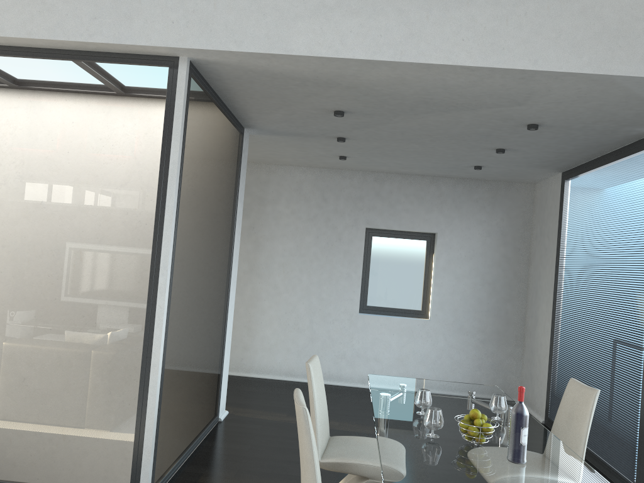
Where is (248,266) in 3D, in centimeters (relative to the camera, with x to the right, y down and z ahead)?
(-93, 32, 709)

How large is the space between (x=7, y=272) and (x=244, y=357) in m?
3.98

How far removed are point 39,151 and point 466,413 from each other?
2991mm

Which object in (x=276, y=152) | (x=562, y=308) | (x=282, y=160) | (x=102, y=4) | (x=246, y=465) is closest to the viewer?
(x=102, y=4)

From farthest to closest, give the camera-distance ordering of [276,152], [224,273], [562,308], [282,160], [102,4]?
[282,160]
[276,152]
[562,308]
[224,273]
[102,4]

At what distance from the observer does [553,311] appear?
594 centimetres

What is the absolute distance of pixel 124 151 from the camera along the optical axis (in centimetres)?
338

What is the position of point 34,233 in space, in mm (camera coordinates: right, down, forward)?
(-1750, -52, 3393)

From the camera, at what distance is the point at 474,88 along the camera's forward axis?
3.51 m

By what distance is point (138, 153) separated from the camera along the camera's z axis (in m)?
3.38

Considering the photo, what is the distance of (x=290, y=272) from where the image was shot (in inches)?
278

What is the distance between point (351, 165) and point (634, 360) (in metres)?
3.66

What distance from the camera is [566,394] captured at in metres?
3.31

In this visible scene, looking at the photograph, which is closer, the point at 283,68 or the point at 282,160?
the point at 283,68

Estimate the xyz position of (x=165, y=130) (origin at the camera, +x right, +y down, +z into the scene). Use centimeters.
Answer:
(-95, -67, 337)

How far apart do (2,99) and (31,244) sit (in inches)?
36.1

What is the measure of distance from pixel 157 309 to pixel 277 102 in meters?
1.82

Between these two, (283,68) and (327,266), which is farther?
(327,266)

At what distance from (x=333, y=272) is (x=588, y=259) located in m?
2.98

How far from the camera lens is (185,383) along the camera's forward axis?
3919 millimetres

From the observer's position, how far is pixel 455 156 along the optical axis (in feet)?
18.6

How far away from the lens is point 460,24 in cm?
315

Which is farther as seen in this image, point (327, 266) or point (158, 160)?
point (327, 266)
